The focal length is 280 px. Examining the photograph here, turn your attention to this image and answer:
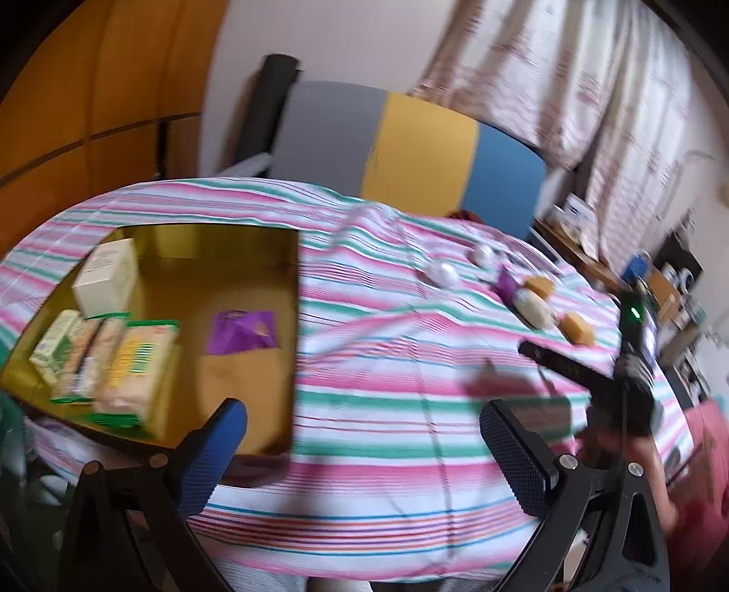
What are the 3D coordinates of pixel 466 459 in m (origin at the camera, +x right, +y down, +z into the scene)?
(0.087, 0.117, 0.198)

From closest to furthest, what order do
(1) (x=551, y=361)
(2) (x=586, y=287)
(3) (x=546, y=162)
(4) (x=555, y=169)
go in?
(1) (x=551, y=361)
(2) (x=586, y=287)
(3) (x=546, y=162)
(4) (x=555, y=169)

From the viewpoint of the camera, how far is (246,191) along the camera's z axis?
0.491 meters

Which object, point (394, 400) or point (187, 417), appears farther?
point (394, 400)

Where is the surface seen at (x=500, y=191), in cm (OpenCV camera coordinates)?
(57.7, -52.5, 96.8)

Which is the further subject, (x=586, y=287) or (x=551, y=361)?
(x=586, y=287)

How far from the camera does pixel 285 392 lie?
0.558 feet

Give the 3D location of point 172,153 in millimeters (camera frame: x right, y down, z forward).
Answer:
(-815, -710, 839)

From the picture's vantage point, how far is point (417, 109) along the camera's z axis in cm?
83.5

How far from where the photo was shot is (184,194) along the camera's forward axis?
45.6 cm

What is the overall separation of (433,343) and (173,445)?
10.47 inches

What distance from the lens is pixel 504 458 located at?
0.267 feet

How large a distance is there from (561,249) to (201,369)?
1.424m

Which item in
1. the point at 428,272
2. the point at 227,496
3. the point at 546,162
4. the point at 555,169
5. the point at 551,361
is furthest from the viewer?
the point at 555,169

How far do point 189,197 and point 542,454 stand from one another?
2.076ft

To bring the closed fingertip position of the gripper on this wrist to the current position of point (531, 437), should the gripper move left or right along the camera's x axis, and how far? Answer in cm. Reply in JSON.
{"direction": "right", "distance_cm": 5.7}

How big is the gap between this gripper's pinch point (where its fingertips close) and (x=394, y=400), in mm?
110

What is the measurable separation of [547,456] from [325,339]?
220mm

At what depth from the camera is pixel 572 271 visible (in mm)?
790

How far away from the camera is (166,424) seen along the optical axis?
161 millimetres

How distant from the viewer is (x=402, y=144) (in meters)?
0.888

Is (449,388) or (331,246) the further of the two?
(331,246)

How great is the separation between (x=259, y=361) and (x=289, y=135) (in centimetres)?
102.0

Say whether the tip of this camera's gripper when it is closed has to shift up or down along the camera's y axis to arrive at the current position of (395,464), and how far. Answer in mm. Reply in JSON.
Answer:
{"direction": "down", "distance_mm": 74}

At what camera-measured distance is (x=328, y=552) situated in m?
0.131

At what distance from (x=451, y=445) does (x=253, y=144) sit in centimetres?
122.1

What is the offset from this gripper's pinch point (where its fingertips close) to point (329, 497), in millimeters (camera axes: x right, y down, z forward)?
(-21, 86, 28)
